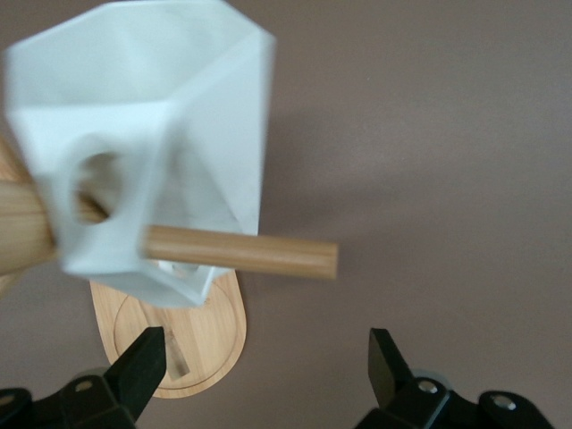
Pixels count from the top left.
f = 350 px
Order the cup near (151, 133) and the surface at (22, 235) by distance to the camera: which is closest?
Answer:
surface at (22, 235)
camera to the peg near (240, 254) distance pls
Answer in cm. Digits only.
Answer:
9.5
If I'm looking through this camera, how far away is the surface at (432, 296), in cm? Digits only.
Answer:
42.5
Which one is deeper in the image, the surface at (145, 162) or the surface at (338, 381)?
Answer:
surface at (338, 381)
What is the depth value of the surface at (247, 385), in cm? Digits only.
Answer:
37.4
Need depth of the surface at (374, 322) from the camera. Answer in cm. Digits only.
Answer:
40.8
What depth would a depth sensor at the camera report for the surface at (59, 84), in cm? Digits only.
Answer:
13.6
